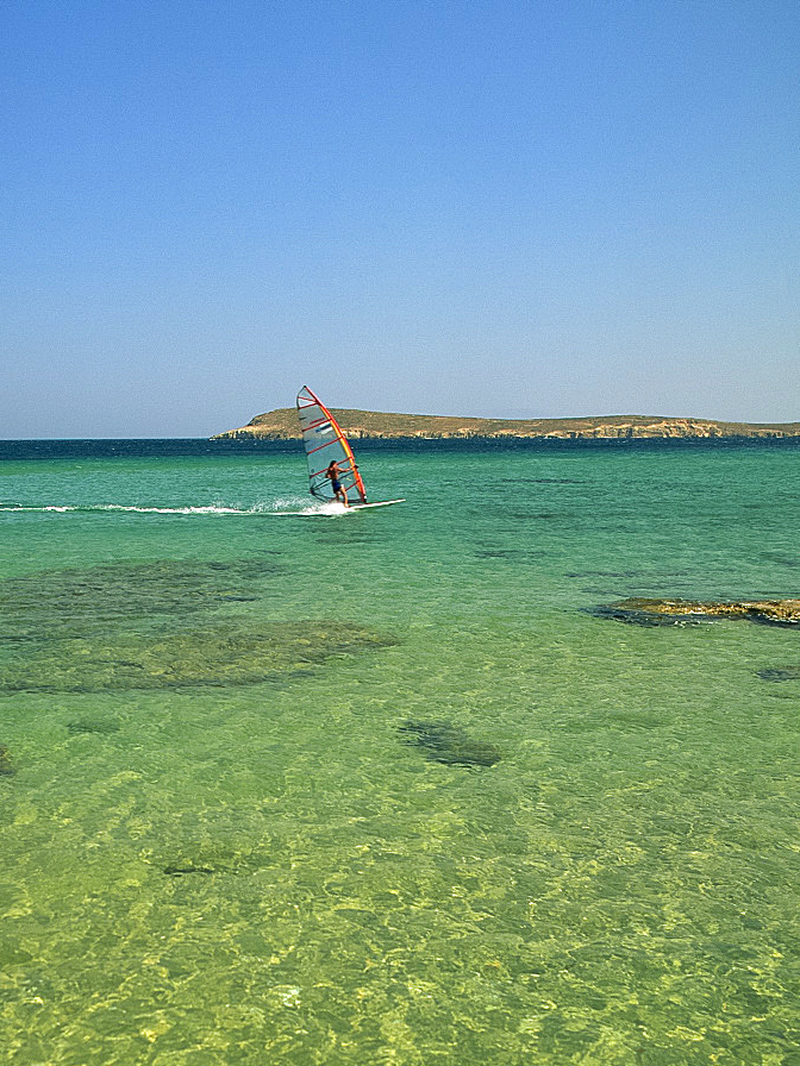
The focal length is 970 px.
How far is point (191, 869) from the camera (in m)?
5.770
